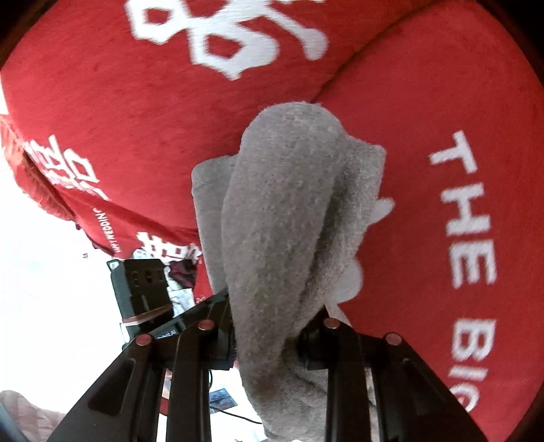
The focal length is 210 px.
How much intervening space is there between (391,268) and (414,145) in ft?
0.345

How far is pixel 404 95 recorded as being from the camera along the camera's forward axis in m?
0.127

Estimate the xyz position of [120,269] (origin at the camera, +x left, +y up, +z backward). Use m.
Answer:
(0.180, -0.048, -0.204)

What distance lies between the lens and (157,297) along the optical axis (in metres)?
0.213

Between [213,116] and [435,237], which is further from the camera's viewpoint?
[213,116]

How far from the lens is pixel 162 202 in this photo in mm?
371

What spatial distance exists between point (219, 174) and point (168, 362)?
0.209 meters

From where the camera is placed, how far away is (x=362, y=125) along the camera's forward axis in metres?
0.173

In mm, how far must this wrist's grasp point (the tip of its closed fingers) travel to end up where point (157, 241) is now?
673

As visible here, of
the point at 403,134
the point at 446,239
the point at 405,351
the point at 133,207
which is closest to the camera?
the point at 405,351

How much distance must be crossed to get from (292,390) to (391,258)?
128mm

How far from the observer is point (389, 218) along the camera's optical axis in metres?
0.155

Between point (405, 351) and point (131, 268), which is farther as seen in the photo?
point (131, 268)

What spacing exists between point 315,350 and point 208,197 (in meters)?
0.207

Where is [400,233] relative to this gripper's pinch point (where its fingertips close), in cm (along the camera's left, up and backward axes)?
(-10.6, 3.4, -1.7)

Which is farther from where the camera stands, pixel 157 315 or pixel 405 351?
pixel 157 315

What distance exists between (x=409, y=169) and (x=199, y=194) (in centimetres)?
23.0

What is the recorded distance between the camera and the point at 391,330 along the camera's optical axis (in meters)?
0.143

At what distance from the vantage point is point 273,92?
0.166m

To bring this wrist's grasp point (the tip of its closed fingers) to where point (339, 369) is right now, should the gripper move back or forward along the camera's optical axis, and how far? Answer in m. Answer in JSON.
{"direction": "back", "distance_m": 0.075}

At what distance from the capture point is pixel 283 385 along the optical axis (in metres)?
0.082

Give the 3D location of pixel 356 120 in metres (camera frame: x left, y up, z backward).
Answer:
(-0.090, 0.112, -0.178)

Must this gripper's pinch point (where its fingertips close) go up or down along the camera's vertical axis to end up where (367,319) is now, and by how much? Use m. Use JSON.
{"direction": "down", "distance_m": 0.047}

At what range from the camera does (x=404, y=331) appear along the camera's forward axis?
5.20 inches

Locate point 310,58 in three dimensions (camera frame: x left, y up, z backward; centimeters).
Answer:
(-3.6, 14.8, -13.1)

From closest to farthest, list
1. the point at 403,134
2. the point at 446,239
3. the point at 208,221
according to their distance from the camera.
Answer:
1. the point at 446,239
2. the point at 403,134
3. the point at 208,221
